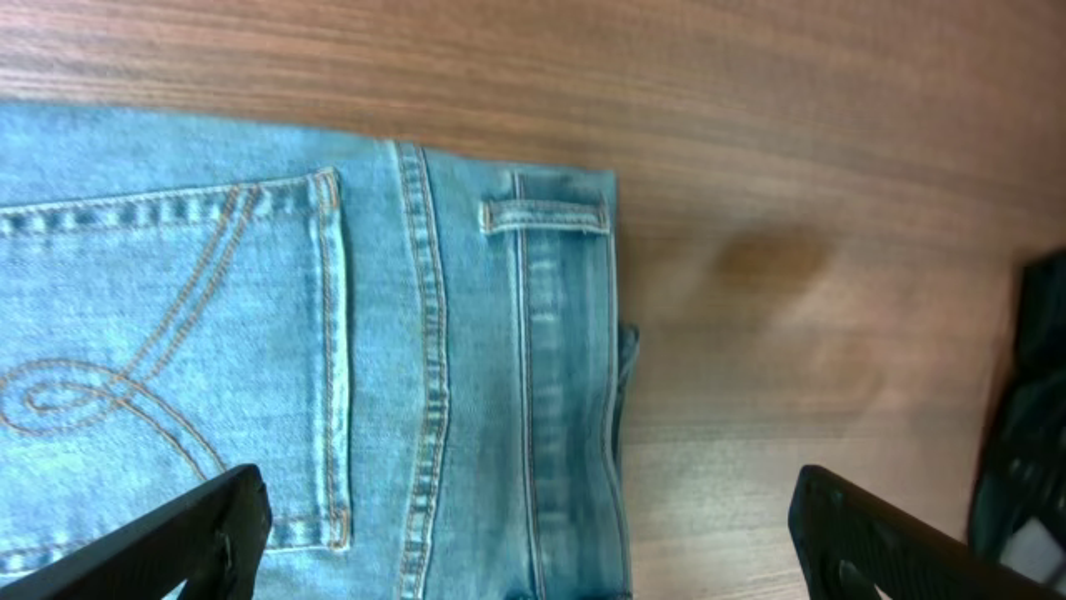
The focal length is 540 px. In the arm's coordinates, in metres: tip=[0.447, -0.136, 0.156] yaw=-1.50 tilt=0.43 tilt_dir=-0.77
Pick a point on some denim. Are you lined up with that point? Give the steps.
Denim: pixel (308, 302)
Going straight down, the gripper lands at: (414, 314)
Offset right in the image ≈ -0.045 m
Offset up in the image ≈ 0.007 m
Image right, in the arm's axes = (cos(yaw), sin(yaw)) = (cos(-1.50), sin(-1.50)) = (0.071, -0.997)
Image up, in the arm's axes = (-sin(yaw), cos(yaw)) = (0.997, 0.071)
Move = offset right × image right + offset up × image up = -0.045 × (0.071, -0.997) + 0.007 × (0.997, 0.071) = (0.004, 0.045) m
New position = tip + move = (0.447, -0.136) + (0.004, 0.045) = (0.451, -0.091) m
Length of the move = √(0.004² + 0.045²) = 0.045 m
Lined up (within 0.02 m)? 0.045 ≥ 0.02, so no
